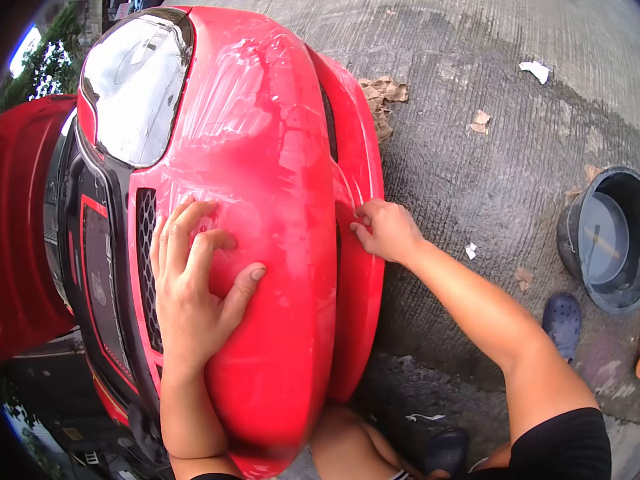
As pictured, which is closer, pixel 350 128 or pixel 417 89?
pixel 350 128

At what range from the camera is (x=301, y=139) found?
26.3cm

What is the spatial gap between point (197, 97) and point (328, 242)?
0.25m

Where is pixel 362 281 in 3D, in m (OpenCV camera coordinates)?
(0.083, 0.081, 0.480)

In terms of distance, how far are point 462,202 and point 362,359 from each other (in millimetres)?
462

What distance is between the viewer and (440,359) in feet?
1.96

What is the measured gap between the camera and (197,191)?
0.792 feet

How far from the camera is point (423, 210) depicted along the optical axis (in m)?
0.61

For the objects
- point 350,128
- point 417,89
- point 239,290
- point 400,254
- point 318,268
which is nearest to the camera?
point 239,290

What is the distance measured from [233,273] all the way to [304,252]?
0.262ft

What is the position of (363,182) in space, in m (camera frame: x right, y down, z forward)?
(0.084, -0.113, 0.468)

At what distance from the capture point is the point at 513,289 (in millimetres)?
479

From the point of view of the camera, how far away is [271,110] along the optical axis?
253 mm

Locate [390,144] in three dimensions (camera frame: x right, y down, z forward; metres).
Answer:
(0.201, -0.281, 0.658)

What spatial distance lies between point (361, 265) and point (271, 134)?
12.37 inches

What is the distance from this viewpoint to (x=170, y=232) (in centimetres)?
19.8

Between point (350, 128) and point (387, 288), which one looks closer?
point (350, 128)

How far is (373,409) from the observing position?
0.62 m

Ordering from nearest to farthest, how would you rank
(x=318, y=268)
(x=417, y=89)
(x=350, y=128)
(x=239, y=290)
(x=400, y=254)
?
1. (x=239, y=290)
2. (x=318, y=268)
3. (x=400, y=254)
4. (x=350, y=128)
5. (x=417, y=89)

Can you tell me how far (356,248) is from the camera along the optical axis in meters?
0.48

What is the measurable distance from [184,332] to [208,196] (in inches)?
5.50

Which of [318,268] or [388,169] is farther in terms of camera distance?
[388,169]

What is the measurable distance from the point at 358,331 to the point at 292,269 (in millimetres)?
298
